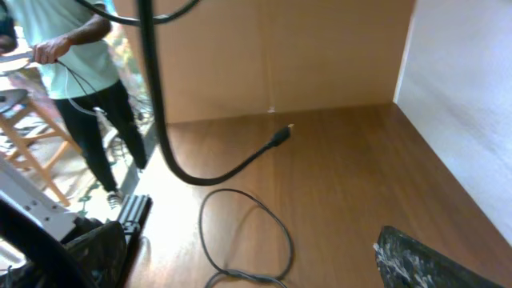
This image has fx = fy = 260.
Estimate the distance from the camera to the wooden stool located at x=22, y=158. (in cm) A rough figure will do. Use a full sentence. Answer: The distance between the lens and the wooden stool located at x=22, y=158 is 205 centimetres.
